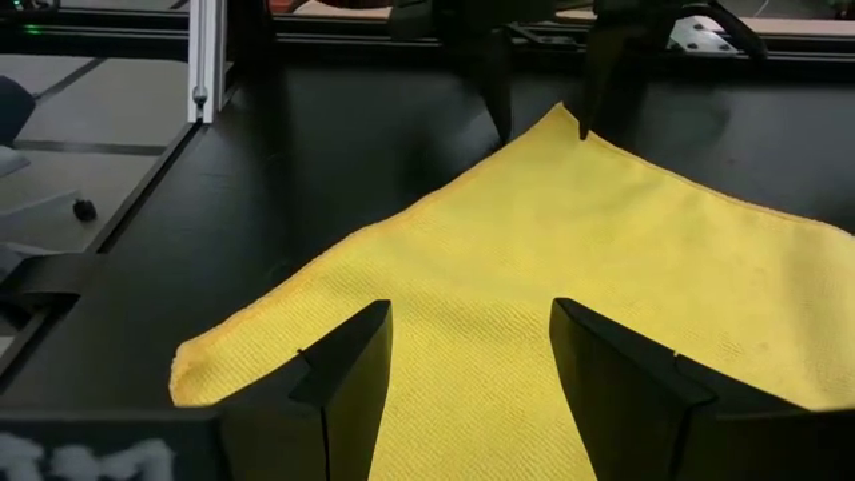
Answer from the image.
From the end effector fingertips to the yellow microfiber towel at 565,221 it is 155 mm.
